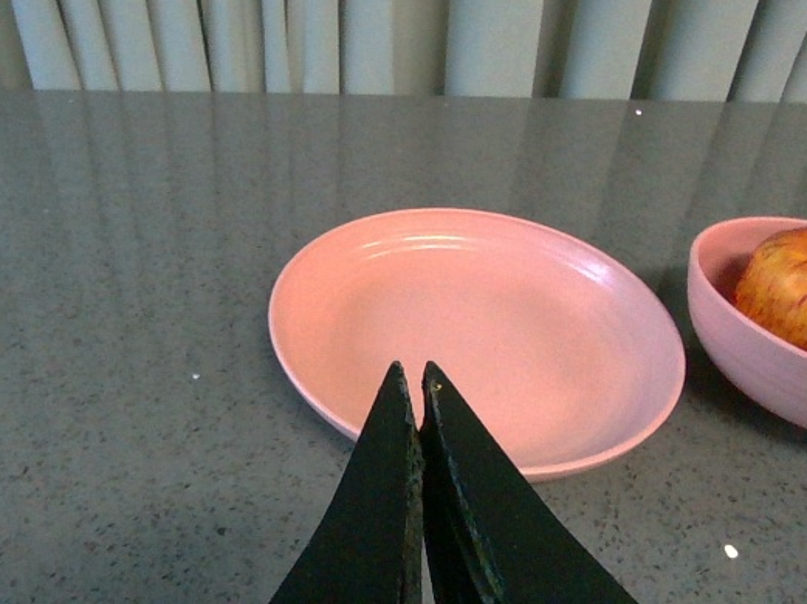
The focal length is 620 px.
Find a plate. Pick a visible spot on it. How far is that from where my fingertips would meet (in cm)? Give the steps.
Where the fingertips would meet: at (399, 371), depth ≈ 10.2 cm
Plate: at (550, 336), depth ≈ 31.9 cm
Forward = object depth - fingertip depth = 31.9 - 10.2 = 21.7 cm
Right of the fingertips ≈ 9.7 cm
Down from the fingertips ≈ 2.8 cm
Distance = sqrt(forward^2 + right^2 + down^2) = sqrt(21.7^2 + 9.7^2 + 2.8^2) = 23.9 cm
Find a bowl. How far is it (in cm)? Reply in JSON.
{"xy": [784, 378], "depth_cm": 24.4}
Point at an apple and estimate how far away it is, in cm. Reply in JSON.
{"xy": [787, 290], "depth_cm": 27.7}
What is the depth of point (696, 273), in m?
0.282
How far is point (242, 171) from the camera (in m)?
0.507
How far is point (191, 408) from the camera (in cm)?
28.0
